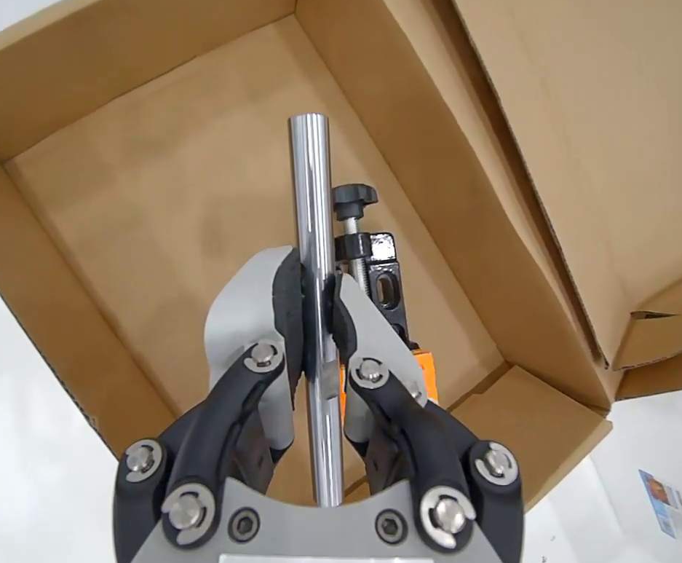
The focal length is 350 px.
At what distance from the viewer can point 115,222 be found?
7.54 inches

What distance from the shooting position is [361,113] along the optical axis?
0.230 m

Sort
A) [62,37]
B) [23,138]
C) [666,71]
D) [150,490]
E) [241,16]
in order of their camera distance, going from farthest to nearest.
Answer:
[666,71]
[241,16]
[23,138]
[62,37]
[150,490]

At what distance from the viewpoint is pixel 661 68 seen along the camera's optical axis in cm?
23.6

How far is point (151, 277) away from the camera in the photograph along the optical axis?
19.7cm

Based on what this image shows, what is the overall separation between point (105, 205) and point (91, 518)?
0.612 feet

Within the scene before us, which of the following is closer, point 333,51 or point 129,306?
point 129,306

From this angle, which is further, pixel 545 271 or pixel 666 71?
pixel 666 71

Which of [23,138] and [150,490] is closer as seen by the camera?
[150,490]

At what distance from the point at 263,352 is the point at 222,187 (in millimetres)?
156

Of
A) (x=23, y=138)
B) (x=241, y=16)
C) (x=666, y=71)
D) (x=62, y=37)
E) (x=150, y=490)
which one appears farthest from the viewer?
(x=666, y=71)

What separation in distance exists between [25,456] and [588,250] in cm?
34.7

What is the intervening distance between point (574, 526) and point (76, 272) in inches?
16.01

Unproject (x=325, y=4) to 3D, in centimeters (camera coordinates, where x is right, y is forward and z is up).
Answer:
(-0.9, 19.9, 16.3)

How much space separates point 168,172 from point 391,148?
0.140 metres

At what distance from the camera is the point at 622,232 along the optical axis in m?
0.230

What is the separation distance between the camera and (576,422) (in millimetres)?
214

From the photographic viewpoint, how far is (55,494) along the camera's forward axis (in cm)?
18.3

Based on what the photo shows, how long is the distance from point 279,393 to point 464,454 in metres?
0.043

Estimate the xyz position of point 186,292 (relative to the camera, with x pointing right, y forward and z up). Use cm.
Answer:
(-9.2, 20.3, -0.7)

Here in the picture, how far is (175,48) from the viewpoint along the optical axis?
0.189 meters

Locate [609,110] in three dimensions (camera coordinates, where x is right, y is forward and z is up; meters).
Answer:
(0.174, 0.227, 0.110)

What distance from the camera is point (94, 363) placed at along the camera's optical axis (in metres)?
0.154
